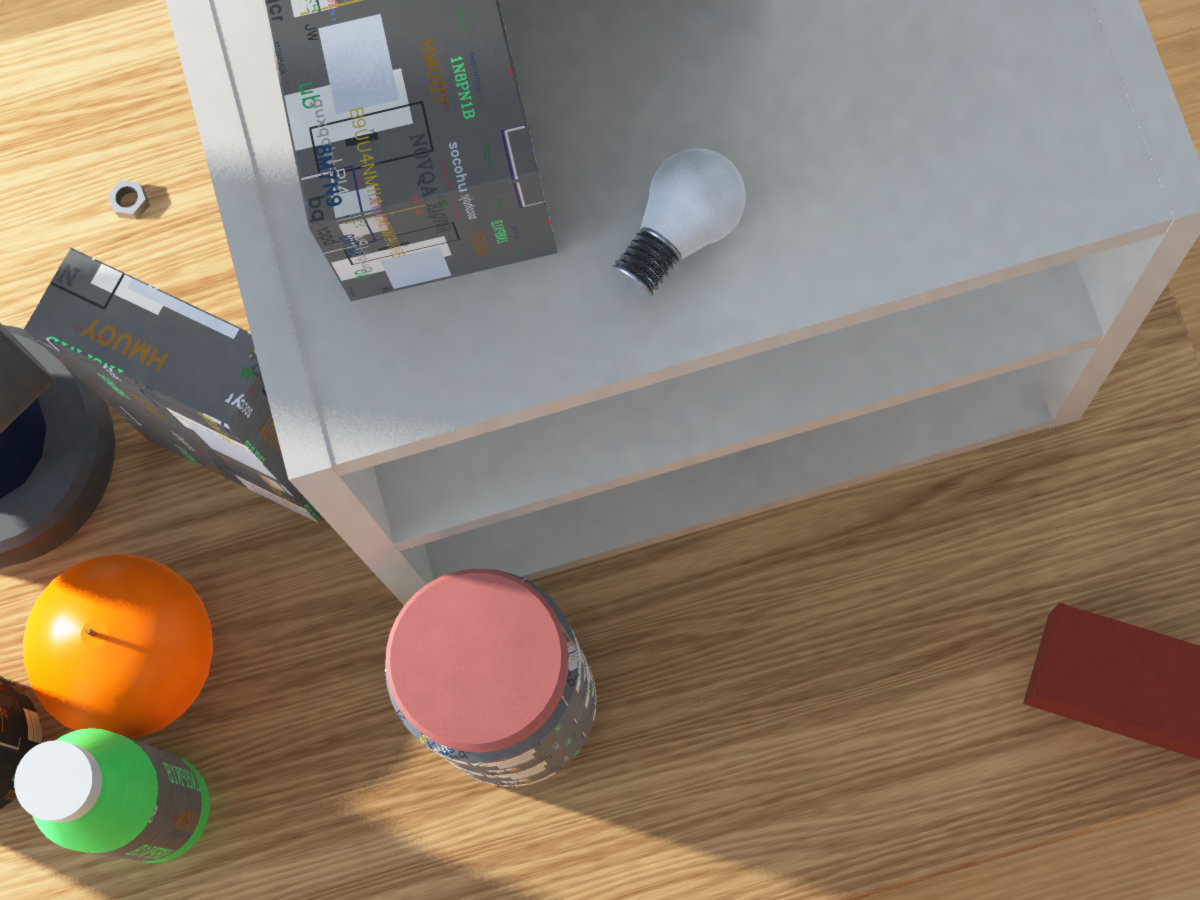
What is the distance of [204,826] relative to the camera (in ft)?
3.09

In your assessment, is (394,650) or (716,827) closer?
(394,650)

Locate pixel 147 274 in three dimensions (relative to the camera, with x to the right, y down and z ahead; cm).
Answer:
(-21.6, -8.4, 100.7)

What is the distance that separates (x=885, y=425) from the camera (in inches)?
37.54

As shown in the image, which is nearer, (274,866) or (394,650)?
(394,650)

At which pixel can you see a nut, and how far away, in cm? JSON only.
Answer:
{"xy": [124, 190], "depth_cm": 101.3}

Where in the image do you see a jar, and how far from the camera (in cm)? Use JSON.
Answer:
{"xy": [491, 677], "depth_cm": 80.5}

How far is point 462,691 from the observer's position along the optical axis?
804 mm

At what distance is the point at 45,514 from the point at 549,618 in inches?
10.59

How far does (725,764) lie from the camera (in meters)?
0.94

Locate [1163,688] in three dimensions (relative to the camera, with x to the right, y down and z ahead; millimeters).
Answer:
(240, 102, 900)

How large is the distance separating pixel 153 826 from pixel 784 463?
1.038 ft

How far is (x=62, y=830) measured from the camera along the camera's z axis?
82.6 cm

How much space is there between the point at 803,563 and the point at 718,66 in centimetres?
30.7

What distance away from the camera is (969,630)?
37.17 inches

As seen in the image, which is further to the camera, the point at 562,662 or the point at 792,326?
the point at 562,662

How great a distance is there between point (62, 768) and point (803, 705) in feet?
1.07

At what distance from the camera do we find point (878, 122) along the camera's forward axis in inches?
27.77

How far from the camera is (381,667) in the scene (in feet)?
3.14
